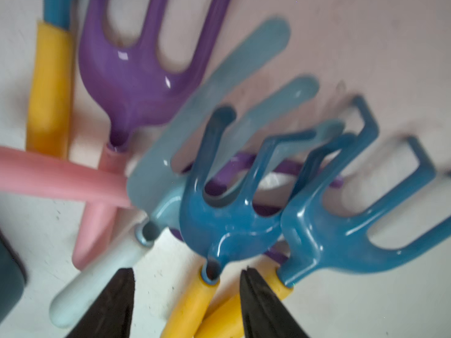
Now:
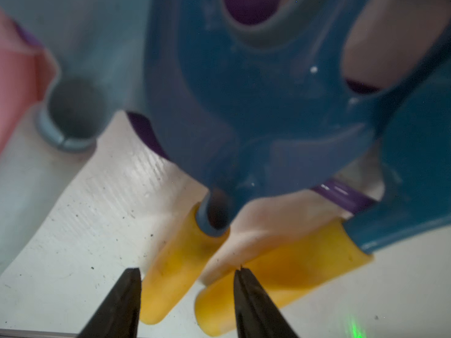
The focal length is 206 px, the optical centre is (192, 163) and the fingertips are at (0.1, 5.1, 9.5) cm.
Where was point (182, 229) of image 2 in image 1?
[193, 281]
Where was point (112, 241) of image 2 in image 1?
[145, 294]
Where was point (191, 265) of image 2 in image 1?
[199, 303]
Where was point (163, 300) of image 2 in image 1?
[182, 333]
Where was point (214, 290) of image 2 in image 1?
[209, 322]
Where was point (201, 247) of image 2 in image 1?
[204, 291]
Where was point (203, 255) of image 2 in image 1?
[206, 296]
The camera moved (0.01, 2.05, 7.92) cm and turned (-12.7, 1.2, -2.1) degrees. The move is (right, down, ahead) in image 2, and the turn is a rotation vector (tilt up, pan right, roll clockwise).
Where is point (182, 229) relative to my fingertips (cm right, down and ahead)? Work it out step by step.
In image 1: (193, 281)
Lens distortion: small
Corrected for the turn = (193, 281) rotated by (12.7, -1.2, 2.1) degrees = (186, 226)
Disparity in x = 186 - 182 = 4 px, too small to triangulate
Depth: about 8.8 cm
Right of the camera: about -0.4 cm
Down from the camera: about 2.6 cm
Offset = (right, down, depth) - fingertips = (-0.4, 2.6, 8.8) - (0.1, 5.1, 9.5) = (-0.5, -2.5, -0.7) cm
Between the fingers? no
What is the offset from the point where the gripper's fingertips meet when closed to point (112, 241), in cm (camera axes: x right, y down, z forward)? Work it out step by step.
In image 1: (145, 294)
Lens distortion: small
Corrected for the turn = (145, 294) rotated by (12.7, -1.2, 2.1) degrees = (142, 236)
Disparity in x = 142 - 112 = 30 px
Pixels from centre = 142 - 192 = -50 px
Depth = (focal length * move right - pixels from centre * move ahead) / disparity = (206 * 0.01 - (-50) * 7.92) / 30 = (2.06 - (-396)) / 30 = 398.06 / 30 = 13.3 cm
Right of the camera: about -5.1 cm
Down from the camera: about 4.7 cm
Offset = (right, down, depth) - fingertips = (-5.1, 4.7, 13.3) - (0.1, 5.1, 9.5) = (-5.2, -0.4, 3.8) cm
Between the fingers? no
